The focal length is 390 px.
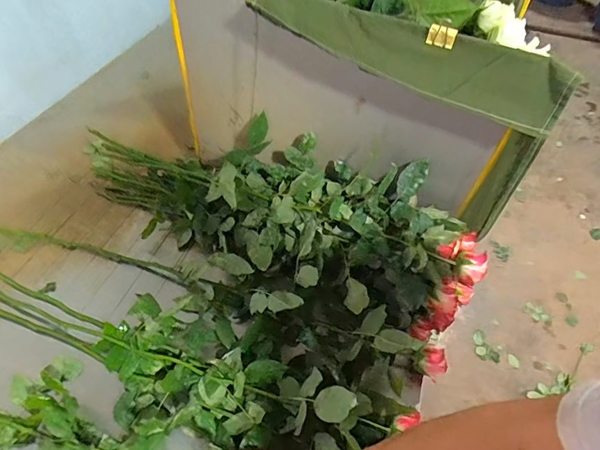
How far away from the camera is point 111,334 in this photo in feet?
1.895

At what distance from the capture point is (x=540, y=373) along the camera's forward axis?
1.311 m

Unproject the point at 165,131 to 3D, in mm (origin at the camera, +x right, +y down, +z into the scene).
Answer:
(-314, -217, 919)

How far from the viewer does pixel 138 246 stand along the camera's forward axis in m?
0.726

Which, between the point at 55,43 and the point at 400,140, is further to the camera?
the point at 55,43

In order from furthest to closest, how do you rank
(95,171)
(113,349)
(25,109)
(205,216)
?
1. (25,109)
2. (95,171)
3. (205,216)
4. (113,349)

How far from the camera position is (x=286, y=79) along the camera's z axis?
594 millimetres

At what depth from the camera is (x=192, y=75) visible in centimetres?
63.9

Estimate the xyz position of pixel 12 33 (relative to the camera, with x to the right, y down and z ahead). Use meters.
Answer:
(-0.727, -0.483, 0.995)

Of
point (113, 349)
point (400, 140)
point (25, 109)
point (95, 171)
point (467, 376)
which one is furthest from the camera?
point (467, 376)

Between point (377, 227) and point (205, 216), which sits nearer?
point (377, 227)

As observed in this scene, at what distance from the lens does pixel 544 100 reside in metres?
0.457

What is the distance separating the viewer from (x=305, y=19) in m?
0.491

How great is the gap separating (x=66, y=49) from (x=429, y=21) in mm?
1047

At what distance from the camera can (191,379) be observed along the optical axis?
0.548 m

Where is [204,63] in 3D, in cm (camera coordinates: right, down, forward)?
(-14.9, -25.3, 61.6)

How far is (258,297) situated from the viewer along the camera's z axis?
23.69 inches

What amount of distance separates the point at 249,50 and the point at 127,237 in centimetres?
40.2

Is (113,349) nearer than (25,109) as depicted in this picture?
Yes

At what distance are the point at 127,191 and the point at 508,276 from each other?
1408mm

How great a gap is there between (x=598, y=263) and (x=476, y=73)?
1.522 meters

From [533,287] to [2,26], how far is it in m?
1.870

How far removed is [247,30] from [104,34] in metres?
0.916
